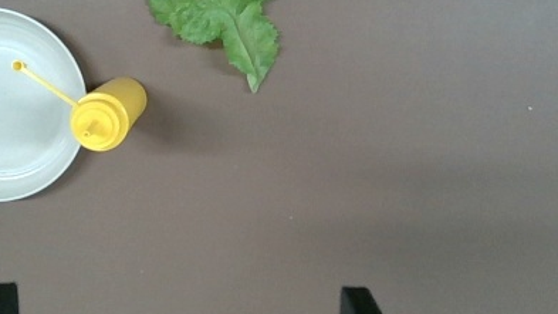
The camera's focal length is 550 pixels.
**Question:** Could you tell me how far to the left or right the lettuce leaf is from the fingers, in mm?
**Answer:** Right by 8mm.

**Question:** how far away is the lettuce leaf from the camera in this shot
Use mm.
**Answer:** 553mm.

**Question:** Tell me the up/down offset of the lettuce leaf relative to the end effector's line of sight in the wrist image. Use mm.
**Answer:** Up by 111mm.

